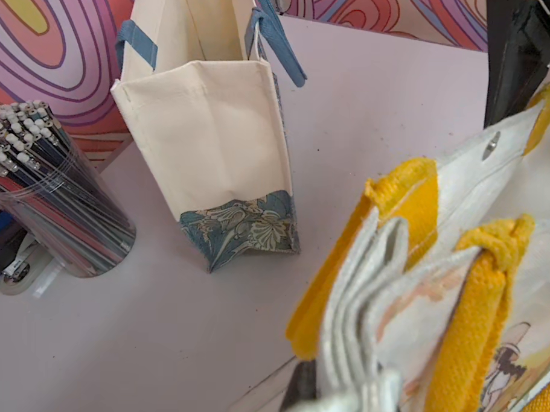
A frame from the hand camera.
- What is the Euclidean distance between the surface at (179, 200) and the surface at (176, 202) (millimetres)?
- 3 mm.
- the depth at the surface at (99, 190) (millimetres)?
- 482 mm.
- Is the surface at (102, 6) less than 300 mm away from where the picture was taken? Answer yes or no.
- No.
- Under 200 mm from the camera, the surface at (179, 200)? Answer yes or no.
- No.
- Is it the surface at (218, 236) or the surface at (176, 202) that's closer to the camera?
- The surface at (176, 202).
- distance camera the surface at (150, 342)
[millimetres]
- 465 mm.
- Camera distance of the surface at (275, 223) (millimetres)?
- 457 mm.
